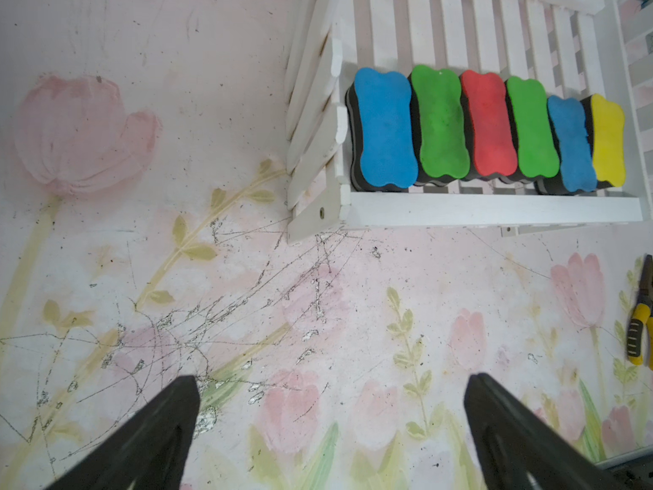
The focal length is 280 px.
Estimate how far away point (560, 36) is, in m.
0.259
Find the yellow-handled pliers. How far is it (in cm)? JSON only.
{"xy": [645, 315], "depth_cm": 41.9}
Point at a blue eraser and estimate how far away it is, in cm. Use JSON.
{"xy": [378, 97], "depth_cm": 17.4}
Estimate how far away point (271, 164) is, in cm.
30.4
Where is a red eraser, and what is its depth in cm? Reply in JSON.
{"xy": [485, 88], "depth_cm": 19.8}
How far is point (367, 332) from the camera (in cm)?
31.2
